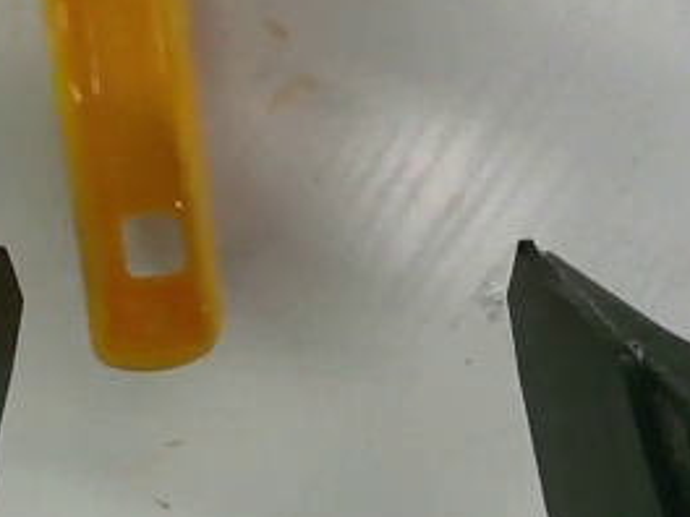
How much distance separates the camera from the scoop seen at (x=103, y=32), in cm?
16.5 cm.
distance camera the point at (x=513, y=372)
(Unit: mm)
218 mm.
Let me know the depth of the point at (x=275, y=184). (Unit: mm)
194 mm.
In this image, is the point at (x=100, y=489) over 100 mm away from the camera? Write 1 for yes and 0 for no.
1
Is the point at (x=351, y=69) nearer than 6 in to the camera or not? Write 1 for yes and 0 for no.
0
